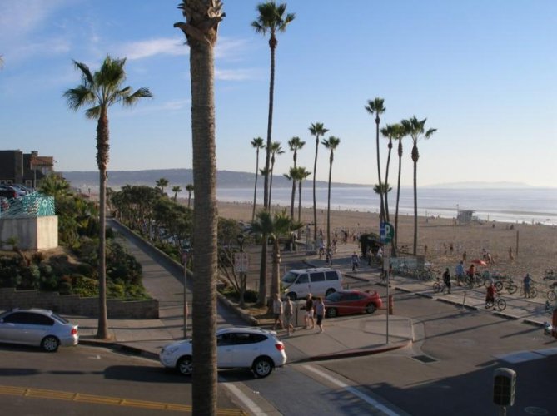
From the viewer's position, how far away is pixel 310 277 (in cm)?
2942

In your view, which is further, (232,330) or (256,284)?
(256,284)

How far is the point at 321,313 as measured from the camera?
857 inches

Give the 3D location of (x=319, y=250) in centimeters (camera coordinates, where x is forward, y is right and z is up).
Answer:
(4953, 335, -353)

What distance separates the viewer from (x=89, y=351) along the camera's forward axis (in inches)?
707

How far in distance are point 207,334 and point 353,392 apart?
25.3ft

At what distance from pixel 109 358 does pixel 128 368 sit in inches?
63.3

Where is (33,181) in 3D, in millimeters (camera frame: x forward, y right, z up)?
(65188, -26486, 2838)

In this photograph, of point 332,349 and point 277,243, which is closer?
point 332,349

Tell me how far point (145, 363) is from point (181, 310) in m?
8.04

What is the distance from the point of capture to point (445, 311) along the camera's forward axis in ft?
87.5

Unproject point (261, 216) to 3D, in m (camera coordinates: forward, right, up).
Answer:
(23.67, -0.65, -0.34)

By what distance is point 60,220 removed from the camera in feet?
102

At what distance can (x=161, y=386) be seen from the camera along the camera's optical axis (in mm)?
14109

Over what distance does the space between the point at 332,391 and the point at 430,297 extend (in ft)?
56.2

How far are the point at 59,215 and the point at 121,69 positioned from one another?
1494 cm

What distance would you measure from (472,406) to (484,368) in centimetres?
406

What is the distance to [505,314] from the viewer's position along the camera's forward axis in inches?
1008

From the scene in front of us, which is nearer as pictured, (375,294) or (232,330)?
(232,330)

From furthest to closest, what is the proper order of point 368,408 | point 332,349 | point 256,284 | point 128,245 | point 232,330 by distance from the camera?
point 128,245, point 256,284, point 332,349, point 232,330, point 368,408

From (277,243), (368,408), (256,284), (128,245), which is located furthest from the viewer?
(128,245)

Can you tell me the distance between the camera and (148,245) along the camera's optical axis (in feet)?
147

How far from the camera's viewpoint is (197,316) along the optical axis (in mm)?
7844
